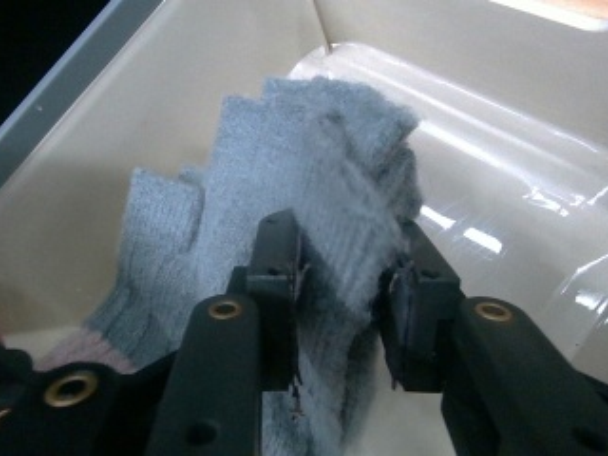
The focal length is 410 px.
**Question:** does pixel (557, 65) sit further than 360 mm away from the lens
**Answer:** no

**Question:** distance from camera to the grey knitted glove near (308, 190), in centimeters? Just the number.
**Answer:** 10.0

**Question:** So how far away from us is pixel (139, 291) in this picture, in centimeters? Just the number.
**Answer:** 17.0

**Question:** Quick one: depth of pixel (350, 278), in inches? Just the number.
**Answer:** 3.5

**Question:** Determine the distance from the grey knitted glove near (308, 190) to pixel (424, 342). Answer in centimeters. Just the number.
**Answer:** 4.4

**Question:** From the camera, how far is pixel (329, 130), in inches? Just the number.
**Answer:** 4.2

